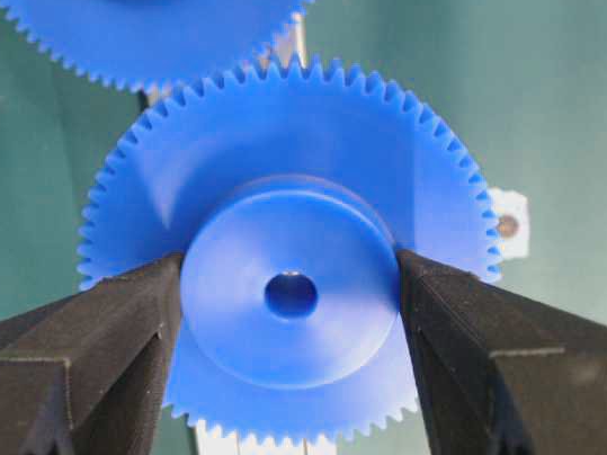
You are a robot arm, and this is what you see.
I want the one farther from the camera, the spot at [434, 228] or the spot at [539, 79].
Comparing how far the spot at [434, 228] and the spot at [539, 79] are from the camera, the farther is the spot at [539, 79].
For this photo, is the spot at [117, 360] or the spot at [172, 270] closer to the camera?
Between the spot at [117, 360] and the spot at [172, 270], the one more in the foreground is the spot at [117, 360].
Say whether the spot at [10, 448] sits closer to the lens than the spot at [166, 297] does.
Yes.
distance from camera to the spot at [164, 294], in cm?
The spot at [164, 294] lies at roughly 15.3 centimeters from the camera.
